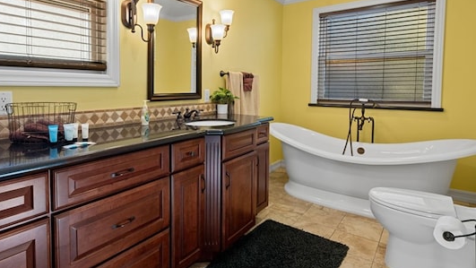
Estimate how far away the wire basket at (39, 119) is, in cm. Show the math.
Edge pixels: (7, 121), (75, 121)
Actual span ≈ 35.0 cm
Span in the image = 75 − 7 = 68 px
Focal length ≈ 270 px
Distance from the camera = focal length × actual span ÷ span in the image = 270 × 35.0 ÷ 68 = 139.0 cm
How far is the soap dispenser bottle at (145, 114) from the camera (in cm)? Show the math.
Edge pixels: (145, 99), (145, 126)
Actual span ≈ 18.3 cm
Span in the image = 126 − 99 = 27 px
Distance from the camera = focal length × actual span ÷ span in the image = 270 × 18.3 ÷ 27 = 183.0 cm
